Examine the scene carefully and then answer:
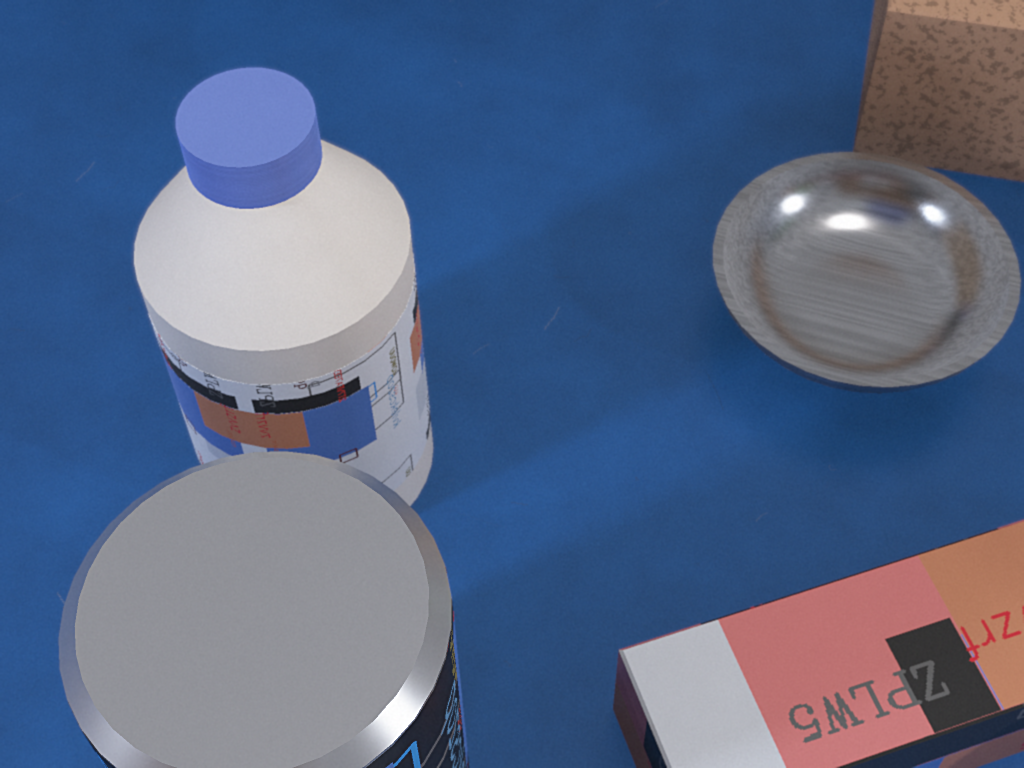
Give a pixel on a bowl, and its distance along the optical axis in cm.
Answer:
[866,271], 46.4 cm

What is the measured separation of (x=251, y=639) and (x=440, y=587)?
36mm

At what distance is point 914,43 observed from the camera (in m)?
0.454

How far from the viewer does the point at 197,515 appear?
29.5 cm

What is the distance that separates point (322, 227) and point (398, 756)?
120mm

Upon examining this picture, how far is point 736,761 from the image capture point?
341 millimetres

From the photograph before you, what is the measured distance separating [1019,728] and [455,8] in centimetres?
31.5

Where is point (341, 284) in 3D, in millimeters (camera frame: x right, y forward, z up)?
(-38, 341, 22)

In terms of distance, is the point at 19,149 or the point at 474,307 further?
the point at 19,149

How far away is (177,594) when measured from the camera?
0.935 feet

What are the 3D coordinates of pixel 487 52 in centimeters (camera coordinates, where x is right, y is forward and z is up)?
(-0.9, 52.8, 11.5)

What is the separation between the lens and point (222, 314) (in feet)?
1.109

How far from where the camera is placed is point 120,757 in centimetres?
26.9

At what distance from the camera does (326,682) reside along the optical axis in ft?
0.900

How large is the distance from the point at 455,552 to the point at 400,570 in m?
0.128

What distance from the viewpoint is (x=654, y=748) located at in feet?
1.146

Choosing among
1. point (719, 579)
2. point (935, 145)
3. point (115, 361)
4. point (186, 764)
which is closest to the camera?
point (186, 764)

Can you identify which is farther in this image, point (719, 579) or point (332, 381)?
point (719, 579)
